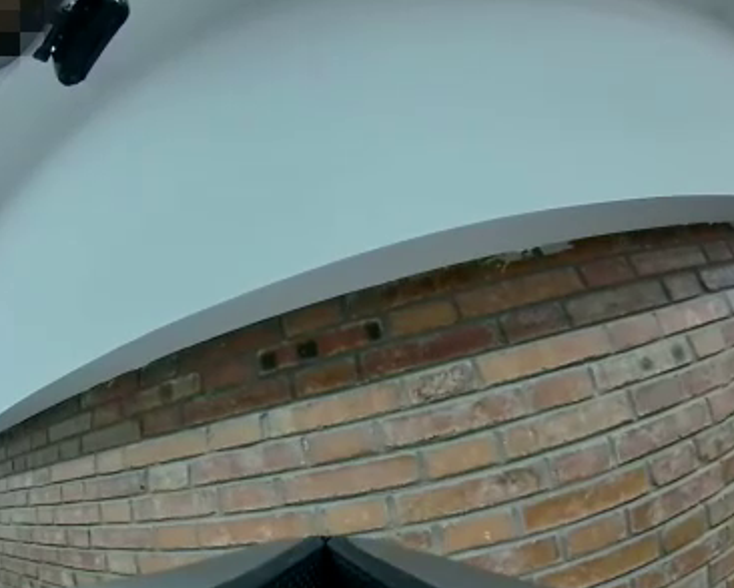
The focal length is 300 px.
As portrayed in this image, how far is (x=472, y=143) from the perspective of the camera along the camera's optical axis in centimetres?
49.2

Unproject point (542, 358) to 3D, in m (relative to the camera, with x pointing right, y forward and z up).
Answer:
(0.283, 0.454, -0.089)

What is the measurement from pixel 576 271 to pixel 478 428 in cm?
33.7

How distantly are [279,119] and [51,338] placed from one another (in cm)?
68.3

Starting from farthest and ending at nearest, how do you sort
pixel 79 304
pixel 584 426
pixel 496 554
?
pixel 79 304 > pixel 584 426 > pixel 496 554

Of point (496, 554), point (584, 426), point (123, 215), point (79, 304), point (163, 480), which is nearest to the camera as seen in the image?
point (496, 554)

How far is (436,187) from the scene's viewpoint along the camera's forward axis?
454 millimetres

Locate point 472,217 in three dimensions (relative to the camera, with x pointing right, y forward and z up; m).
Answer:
(0.142, 0.422, 0.106)

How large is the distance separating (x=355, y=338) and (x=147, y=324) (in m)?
0.35

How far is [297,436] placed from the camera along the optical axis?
0.45 meters

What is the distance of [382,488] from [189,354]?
0.46 metres

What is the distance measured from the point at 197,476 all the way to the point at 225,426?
0.11 metres

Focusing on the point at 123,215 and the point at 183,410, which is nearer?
the point at 183,410

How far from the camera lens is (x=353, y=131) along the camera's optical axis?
0.54m

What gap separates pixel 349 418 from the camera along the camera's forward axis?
448 mm

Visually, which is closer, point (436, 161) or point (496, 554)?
point (496, 554)

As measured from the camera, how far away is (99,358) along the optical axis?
0.42 metres

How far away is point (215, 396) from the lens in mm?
498

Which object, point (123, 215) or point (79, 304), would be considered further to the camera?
point (123, 215)

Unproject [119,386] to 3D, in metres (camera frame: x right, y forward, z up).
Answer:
(-0.567, 0.543, -0.178)

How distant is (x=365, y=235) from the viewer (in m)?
0.43

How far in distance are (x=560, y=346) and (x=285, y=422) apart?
472 mm

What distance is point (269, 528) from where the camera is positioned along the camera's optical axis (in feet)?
1.22
